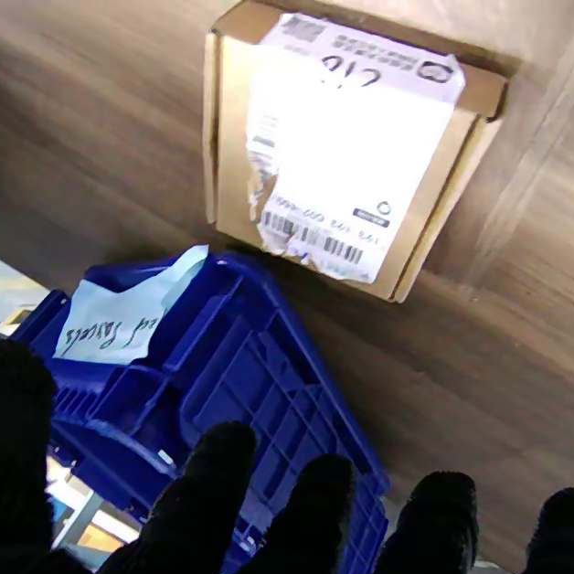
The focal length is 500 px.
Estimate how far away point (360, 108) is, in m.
0.178
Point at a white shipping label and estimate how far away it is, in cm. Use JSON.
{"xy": [356, 94], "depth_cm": 17.4}
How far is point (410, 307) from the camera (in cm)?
30.1
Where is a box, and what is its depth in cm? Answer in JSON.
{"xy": [238, 190], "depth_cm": 24.0}
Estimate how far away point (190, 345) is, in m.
0.259
